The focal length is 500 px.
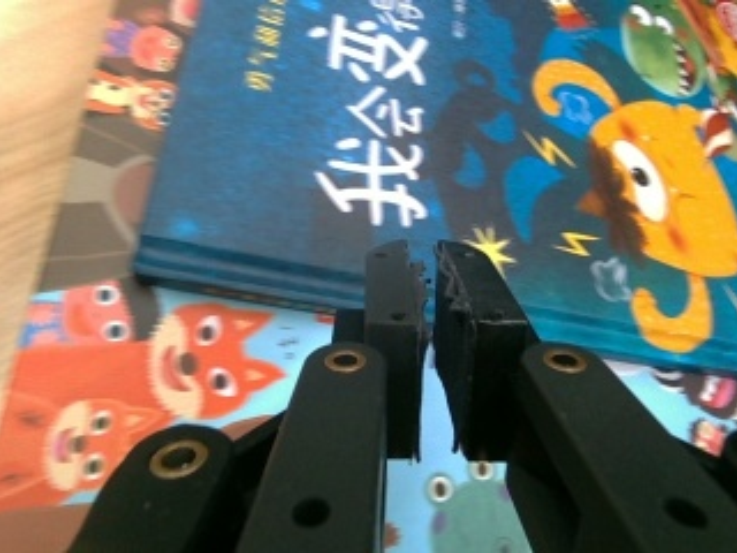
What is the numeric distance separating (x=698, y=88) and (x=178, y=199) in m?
0.235

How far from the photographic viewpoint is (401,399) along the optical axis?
78 mm

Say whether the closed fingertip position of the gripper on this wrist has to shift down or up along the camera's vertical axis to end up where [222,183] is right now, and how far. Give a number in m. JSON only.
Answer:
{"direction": "up", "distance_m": 0.028}

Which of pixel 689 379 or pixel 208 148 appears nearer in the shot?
pixel 208 148

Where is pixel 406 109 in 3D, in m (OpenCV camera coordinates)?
(0.013, -0.057, 0.170)

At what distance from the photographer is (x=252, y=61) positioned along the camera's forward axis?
159mm

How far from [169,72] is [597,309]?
15.7 cm

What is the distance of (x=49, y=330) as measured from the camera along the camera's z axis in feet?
0.395

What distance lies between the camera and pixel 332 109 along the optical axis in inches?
6.37

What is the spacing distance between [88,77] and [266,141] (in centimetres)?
7.2

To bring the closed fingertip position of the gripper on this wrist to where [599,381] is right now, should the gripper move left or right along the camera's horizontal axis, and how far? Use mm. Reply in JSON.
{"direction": "right", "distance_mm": 21}

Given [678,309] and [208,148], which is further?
[678,309]

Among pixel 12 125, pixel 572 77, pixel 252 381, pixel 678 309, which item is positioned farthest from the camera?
pixel 572 77

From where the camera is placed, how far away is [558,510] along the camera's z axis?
2.52 inches

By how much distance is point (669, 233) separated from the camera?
188 mm

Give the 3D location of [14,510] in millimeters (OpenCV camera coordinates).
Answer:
(-75, 50, 107)

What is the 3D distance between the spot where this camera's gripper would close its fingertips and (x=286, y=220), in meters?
0.050

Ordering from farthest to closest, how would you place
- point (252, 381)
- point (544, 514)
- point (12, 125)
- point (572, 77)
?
point (572, 77) > point (12, 125) > point (252, 381) > point (544, 514)

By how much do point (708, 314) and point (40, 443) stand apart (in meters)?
0.211

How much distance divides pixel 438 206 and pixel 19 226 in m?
0.125

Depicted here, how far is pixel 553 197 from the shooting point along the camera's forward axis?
0.577ft

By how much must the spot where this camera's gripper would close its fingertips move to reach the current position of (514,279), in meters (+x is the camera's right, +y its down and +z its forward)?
(0.035, -0.001, 0.046)

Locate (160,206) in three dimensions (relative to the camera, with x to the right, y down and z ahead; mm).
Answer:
(-56, -19, 134)

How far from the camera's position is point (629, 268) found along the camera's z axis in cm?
17.6

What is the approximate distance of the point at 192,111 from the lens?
0.147 meters

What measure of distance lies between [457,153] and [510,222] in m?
0.030

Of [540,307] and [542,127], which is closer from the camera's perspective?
[540,307]
